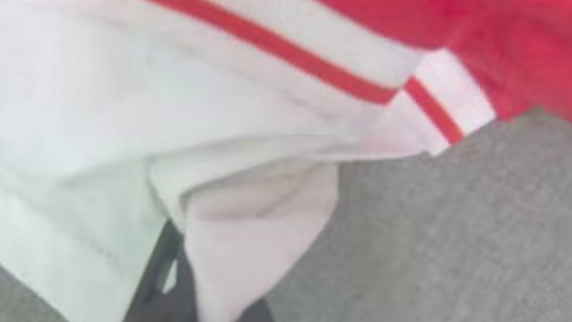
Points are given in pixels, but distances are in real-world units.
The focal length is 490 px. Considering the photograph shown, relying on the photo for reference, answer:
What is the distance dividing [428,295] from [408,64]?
0.212 feet

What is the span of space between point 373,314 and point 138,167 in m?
0.076

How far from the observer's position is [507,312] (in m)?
0.137

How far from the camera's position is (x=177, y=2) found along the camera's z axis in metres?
0.095

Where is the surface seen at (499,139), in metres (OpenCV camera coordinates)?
(0.054, -0.005, 0.133)

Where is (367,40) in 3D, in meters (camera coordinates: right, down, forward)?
(0.015, -0.023, 0.098)

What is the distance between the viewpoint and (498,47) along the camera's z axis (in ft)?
0.358

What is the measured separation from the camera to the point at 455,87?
11.6 cm

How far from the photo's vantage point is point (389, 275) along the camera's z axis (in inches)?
5.25

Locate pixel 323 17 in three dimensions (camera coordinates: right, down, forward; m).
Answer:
(0.007, -0.027, 0.096)

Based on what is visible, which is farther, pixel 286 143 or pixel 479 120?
pixel 479 120

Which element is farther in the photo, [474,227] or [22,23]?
[474,227]

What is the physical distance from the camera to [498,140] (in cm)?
13.3

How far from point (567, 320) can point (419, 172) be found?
2.33 inches

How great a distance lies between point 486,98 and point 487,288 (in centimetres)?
5.2

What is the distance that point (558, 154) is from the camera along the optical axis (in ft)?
0.441

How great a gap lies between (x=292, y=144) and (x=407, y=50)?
29mm

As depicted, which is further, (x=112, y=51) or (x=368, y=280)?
(x=368, y=280)

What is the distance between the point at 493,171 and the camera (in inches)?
5.25

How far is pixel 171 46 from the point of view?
9.6 cm

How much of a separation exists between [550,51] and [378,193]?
0.049 m
